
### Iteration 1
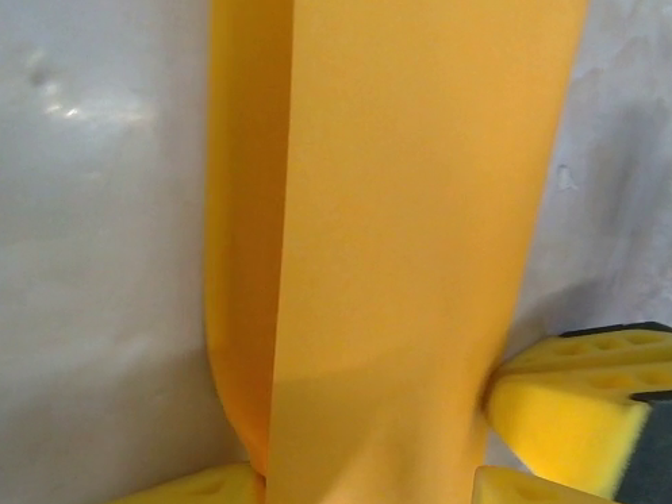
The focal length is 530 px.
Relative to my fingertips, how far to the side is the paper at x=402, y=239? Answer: right 0.6 cm

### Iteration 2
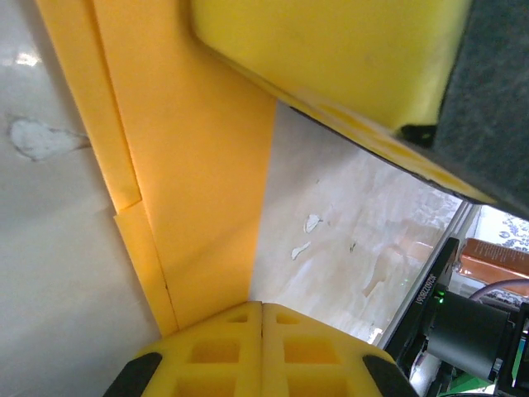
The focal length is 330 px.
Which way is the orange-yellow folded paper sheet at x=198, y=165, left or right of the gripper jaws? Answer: left
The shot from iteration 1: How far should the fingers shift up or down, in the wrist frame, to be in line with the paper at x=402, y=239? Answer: up 3.8 cm
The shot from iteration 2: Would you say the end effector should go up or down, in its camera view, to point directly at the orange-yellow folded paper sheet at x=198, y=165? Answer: up
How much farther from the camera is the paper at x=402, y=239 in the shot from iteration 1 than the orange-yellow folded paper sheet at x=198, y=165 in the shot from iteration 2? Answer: 3.3 cm
